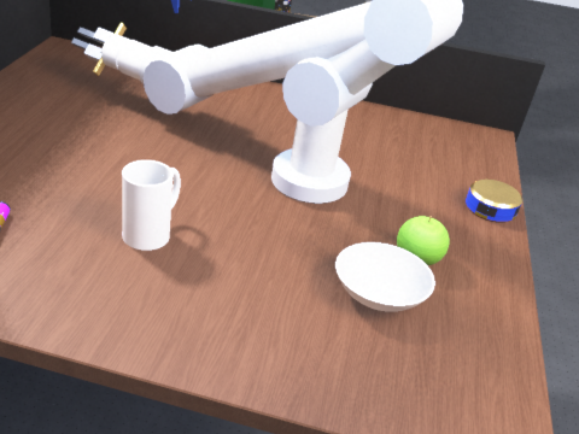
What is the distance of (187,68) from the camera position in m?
1.20

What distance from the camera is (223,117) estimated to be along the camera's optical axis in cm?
133.7

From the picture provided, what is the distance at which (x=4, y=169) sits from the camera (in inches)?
42.63

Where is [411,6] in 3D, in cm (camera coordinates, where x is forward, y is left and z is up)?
(90.6, -15.4, 26.6)

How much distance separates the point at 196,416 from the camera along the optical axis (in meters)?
1.58

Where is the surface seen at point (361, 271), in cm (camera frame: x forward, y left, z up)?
(98.6, -10.0, -7.7)

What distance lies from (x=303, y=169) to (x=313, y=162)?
2.2 centimetres

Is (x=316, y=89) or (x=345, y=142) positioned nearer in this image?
(x=316, y=89)

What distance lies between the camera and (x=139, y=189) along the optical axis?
91.1cm

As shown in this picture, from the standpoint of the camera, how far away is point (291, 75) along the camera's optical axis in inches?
41.14

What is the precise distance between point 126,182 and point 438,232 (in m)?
0.44

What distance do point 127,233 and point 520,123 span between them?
2.864 feet

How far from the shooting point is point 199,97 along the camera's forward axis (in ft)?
4.07

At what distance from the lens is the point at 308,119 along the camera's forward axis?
3.484 feet

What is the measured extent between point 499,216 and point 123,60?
0.71m
